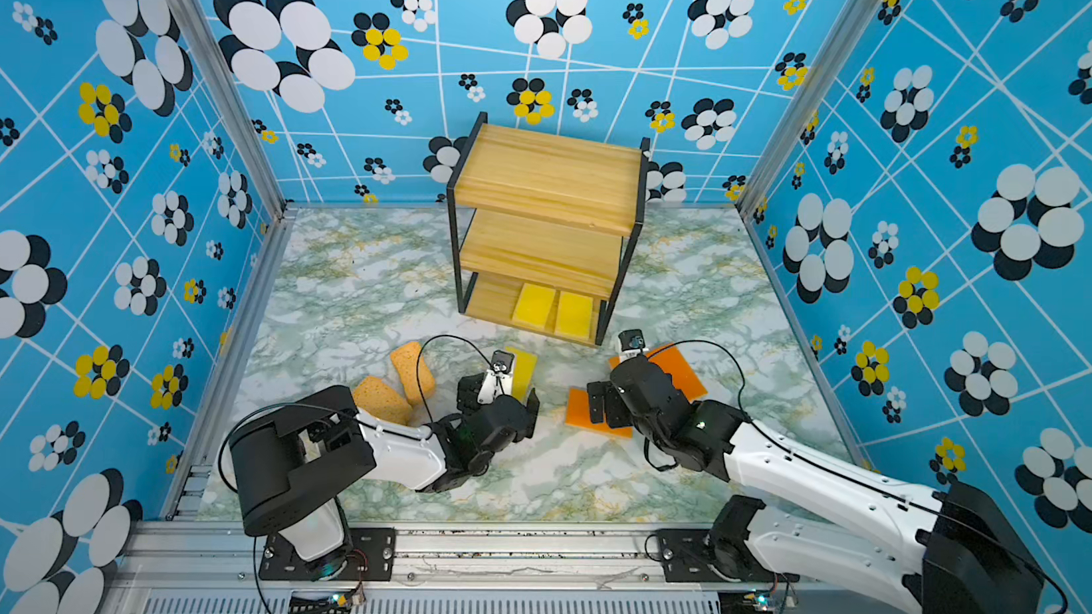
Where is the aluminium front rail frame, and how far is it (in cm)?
(450, 574), 73.9 cm
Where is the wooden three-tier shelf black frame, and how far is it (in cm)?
(528, 207), 75.5 cm
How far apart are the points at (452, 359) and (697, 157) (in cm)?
73.4
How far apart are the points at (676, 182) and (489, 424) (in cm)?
83.9
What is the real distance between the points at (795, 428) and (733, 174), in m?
0.60
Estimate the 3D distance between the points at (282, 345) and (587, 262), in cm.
62.6
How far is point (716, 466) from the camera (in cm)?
57.8
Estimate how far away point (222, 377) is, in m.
1.00
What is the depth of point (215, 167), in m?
1.00
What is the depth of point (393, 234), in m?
1.18
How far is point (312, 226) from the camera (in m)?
1.19
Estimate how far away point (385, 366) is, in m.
0.96
